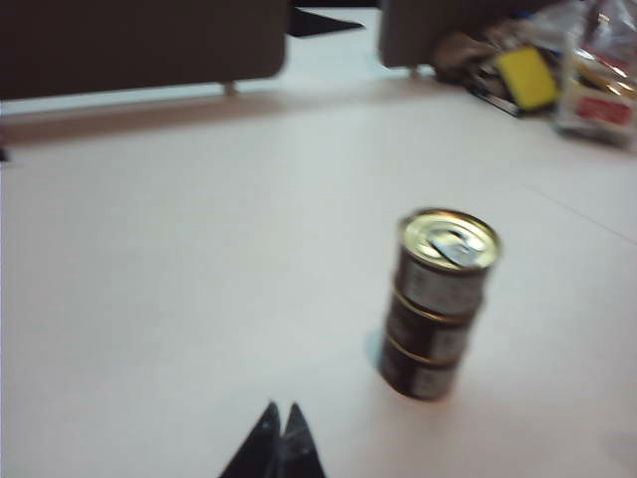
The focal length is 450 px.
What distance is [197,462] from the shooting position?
0.789 feet

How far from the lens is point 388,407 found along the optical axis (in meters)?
0.28

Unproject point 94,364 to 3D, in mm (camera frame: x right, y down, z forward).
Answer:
(-146, 78, 286)

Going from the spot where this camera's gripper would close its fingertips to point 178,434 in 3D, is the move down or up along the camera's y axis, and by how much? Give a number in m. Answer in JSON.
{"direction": "down", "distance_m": 0.070}

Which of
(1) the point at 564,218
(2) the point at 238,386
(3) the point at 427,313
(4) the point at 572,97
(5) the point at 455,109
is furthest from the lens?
(5) the point at 455,109

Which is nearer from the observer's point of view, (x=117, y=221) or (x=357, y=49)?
(x=117, y=221)

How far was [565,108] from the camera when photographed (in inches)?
27.73

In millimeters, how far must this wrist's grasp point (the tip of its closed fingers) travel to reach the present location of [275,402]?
190

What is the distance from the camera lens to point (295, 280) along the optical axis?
0.37m

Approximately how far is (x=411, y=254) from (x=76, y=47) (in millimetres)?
548

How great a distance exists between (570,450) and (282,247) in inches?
10.16

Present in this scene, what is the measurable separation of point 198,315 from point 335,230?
0.529 ft

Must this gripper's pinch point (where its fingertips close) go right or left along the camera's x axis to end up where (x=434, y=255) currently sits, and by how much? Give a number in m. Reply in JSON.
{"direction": "right", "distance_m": 0.065}

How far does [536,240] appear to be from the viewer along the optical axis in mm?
453

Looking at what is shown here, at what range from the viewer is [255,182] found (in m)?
0.50

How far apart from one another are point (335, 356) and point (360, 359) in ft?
0.06

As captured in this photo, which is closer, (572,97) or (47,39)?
(47,39)

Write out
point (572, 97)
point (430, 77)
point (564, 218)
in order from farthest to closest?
point (430, 77) > point (572, 97) > point (564, 218)

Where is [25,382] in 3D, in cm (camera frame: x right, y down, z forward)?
(-18.0, 8.5, 27.0)

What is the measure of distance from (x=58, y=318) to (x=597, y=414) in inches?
14.30

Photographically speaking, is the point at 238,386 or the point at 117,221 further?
the point at 117,221

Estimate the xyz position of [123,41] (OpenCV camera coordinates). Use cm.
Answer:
(-26.5, -25.9, 59.2)

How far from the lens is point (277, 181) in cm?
50.7

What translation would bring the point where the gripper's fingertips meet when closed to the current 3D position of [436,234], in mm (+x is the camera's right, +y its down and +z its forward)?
(69, -41, 151)

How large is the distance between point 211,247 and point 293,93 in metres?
0.46

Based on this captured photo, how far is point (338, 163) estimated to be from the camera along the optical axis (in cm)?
55.8

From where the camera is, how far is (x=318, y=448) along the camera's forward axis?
0.25 meters
